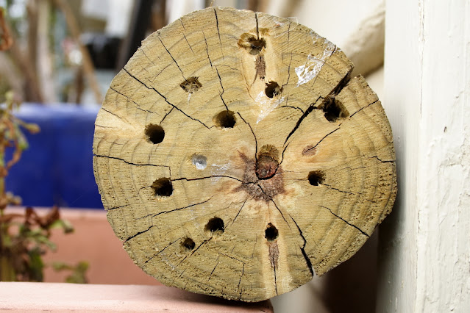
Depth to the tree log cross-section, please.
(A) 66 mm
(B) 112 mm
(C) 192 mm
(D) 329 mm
(D) 329 mm
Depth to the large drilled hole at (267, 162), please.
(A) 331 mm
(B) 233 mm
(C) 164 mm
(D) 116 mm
(A) 331 mm
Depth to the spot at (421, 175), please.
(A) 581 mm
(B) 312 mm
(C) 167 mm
(B) 312 mm
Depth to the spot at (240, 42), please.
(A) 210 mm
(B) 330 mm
(B) 330 mm
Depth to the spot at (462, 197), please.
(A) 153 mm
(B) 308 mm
(B) 308 mm
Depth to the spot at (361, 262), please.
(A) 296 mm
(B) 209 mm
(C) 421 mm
(C) 421 mm
